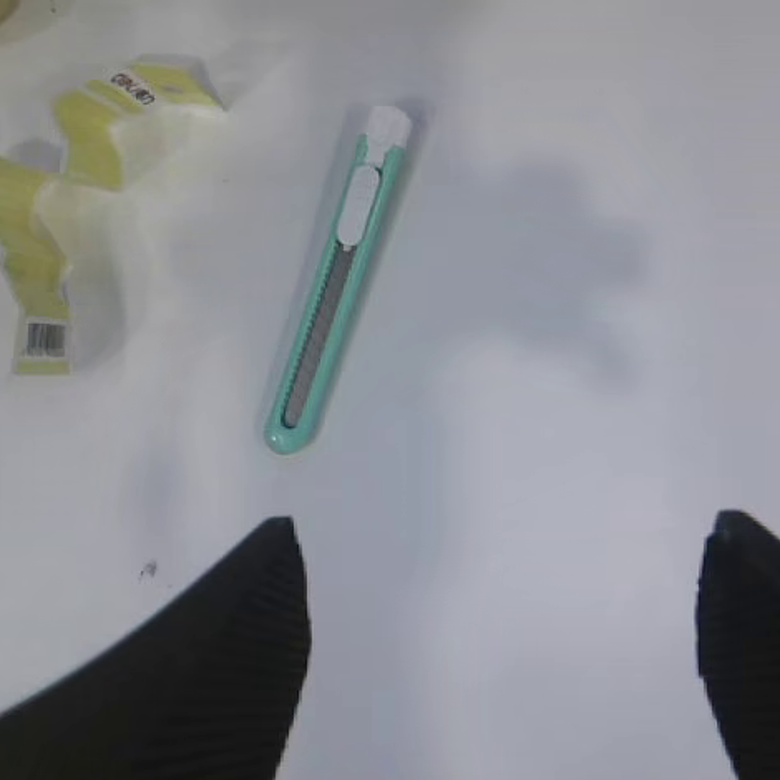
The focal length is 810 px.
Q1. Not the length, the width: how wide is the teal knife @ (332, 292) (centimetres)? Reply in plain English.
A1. Around 1.7 cm, I'd say.

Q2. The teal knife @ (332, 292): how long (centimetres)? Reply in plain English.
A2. Roughly 12.6 cm at its longest.

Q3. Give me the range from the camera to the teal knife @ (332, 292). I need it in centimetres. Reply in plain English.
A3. Roughly 28.5 cm.

